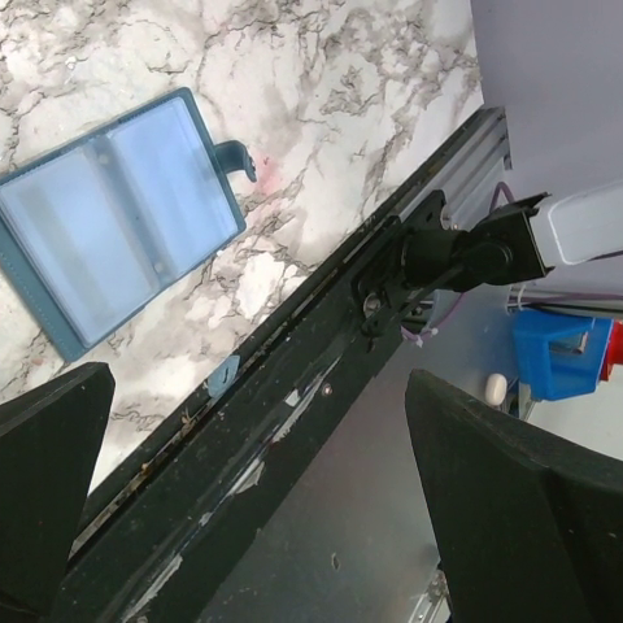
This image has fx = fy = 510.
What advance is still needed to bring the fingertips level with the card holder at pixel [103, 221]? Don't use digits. One hundred forty-four millimetres.
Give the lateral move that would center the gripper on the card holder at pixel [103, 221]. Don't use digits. Left by ninety millimetres.
